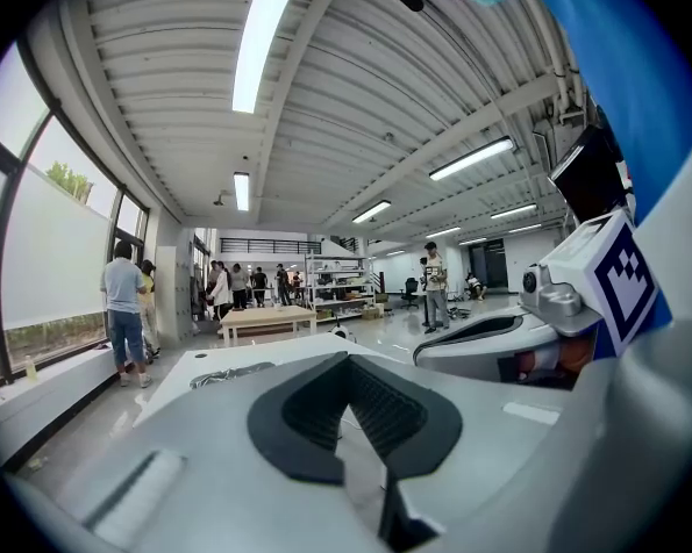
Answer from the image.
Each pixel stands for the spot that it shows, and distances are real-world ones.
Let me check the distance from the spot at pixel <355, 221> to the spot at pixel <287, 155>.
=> Roughly 2.18 metres.
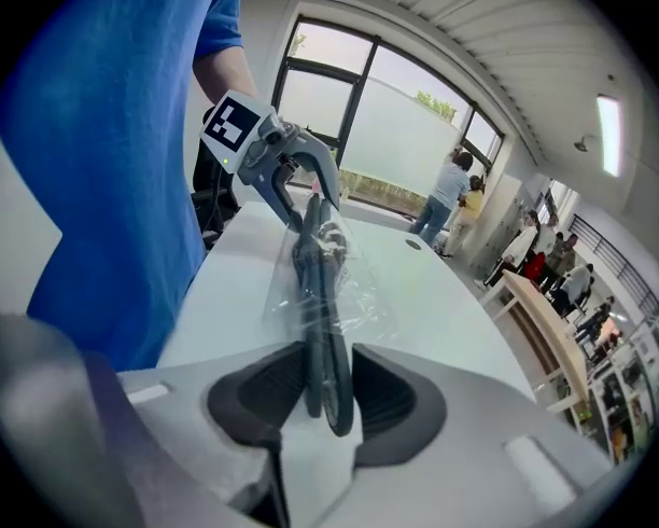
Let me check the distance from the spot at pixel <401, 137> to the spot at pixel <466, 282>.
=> Roughly 2.39 metres.
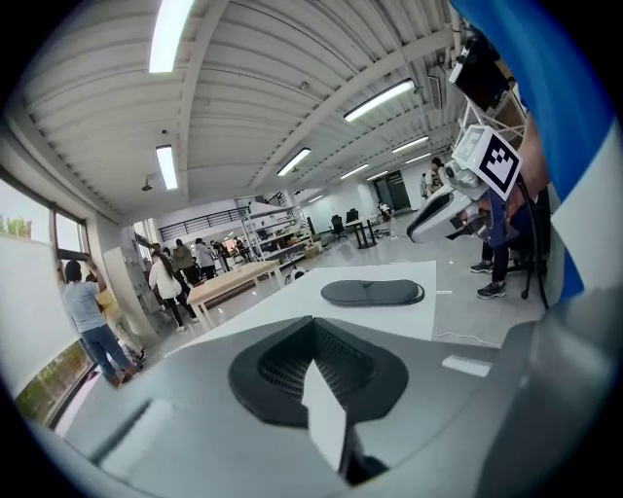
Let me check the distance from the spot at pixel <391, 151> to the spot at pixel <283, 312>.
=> Roughly 5.65 metres.
